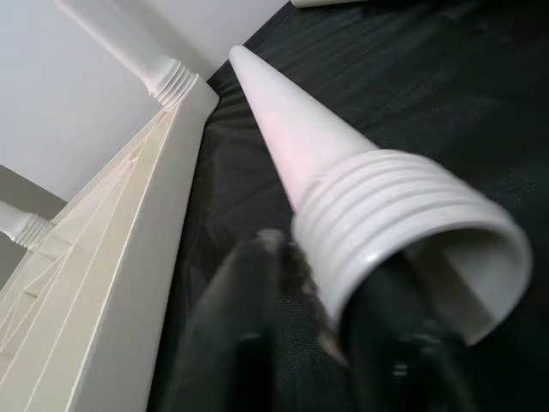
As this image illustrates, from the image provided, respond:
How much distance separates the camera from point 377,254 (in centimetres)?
6.3

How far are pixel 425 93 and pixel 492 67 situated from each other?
1.14 inches

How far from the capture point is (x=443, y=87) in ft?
0.529

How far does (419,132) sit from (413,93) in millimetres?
33

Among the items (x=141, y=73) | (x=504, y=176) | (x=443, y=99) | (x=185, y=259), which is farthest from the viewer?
(x=141, y=73)

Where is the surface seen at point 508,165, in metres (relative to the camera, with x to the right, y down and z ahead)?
(0.075, -0.011, 0.112)

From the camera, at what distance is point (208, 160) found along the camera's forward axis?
33.4cm

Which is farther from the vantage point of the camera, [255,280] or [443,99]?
[443,99]

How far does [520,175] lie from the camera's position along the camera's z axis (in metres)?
0.106

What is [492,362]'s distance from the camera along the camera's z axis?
0.078 m

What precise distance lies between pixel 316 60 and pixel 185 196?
158 millimetres

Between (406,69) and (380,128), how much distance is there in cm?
4.6

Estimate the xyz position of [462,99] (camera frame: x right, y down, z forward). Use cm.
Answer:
(8.0, -4.3, 14.8)

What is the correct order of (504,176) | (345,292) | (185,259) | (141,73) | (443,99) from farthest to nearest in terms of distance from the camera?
(141,73)
(185,259)
(443,99)
(504,176)
(345,292)

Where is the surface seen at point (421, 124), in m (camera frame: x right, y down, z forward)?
(0.066, -0.034, 0.156)

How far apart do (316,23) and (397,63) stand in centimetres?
18.4

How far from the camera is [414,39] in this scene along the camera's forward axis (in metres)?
0.208

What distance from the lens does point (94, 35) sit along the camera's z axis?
382 mm

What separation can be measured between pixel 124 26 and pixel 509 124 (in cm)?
40.2

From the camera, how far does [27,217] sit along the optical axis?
19.40 inches

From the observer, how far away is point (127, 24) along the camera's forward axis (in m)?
0.390

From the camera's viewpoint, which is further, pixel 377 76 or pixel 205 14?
pixel 205 14

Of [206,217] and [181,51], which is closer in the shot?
[206,217]
